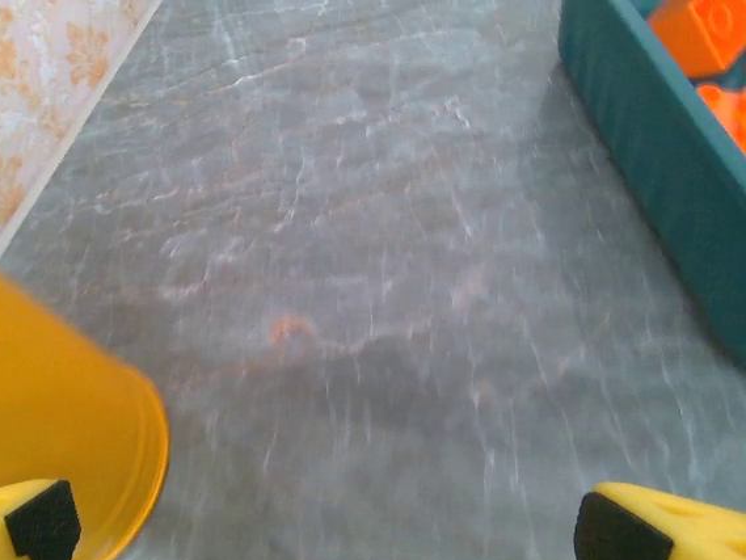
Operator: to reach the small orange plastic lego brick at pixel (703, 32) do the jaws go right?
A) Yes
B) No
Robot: A) Yes
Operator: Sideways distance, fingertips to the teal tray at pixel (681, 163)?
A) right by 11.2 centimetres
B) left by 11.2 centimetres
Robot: A) right by 11.2 centimetres
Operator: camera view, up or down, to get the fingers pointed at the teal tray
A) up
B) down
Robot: A) up
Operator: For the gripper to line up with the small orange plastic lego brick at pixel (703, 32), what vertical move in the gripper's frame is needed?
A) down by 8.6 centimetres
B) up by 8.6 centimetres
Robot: B) up by 8.6 centimetres
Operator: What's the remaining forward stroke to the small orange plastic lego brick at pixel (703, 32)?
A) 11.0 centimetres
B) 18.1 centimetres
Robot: B) 18.1 centimetres
